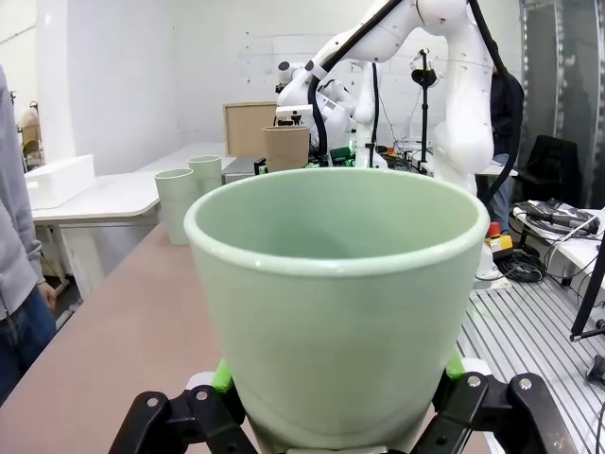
Question: what depth is the point at (238, 23) at
Answer in meters. Just the number.
Answer: 2.94

Question: Which is closer to the camera if you compare the point at (526, 177) and the point at (45, 130)?
Answer: point at (45, 130)

Question: Give me the range from the camera to the point at (265, 218). Answer in meters. Just the number.
Answer: 0.12

